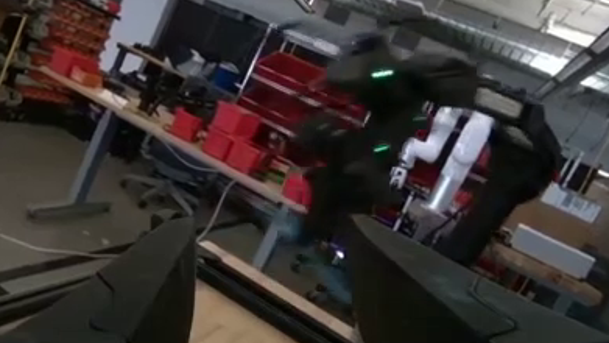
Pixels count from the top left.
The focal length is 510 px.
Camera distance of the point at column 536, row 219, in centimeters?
Somewhere near 240.4 cm.
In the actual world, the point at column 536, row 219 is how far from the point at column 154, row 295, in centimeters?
Roughly 256.1 cm in a straight line.
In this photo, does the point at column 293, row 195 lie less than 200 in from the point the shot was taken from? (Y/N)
Y
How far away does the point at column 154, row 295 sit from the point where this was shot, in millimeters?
Estimated at 67 mm.
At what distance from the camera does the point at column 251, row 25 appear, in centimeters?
I'd estimate 504.1 cm.
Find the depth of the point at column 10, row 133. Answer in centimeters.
The camera is 400.2 cm from the point at column 10, row 133.
